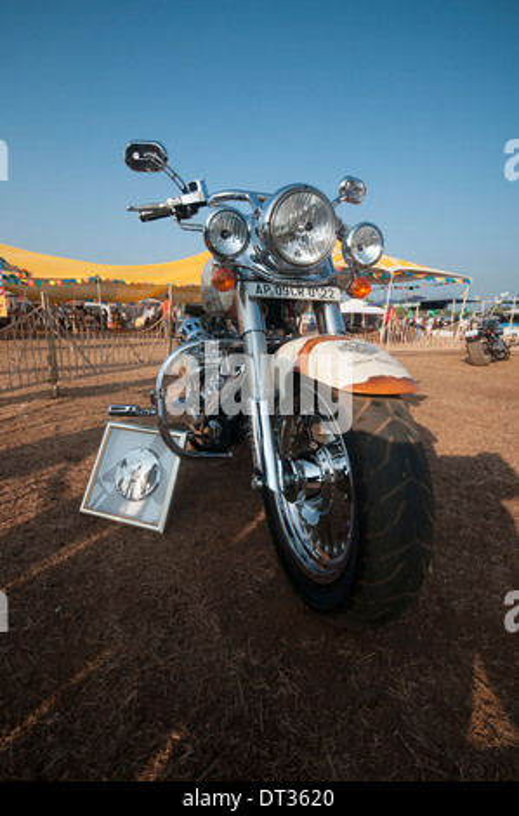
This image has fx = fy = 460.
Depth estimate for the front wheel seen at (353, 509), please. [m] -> 0.97
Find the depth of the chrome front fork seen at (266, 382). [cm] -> 121
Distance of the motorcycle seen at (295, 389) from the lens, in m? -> 1.20
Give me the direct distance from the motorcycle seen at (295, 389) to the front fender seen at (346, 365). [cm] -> 23
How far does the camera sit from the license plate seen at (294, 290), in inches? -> 51
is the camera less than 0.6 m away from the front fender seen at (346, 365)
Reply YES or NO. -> NO
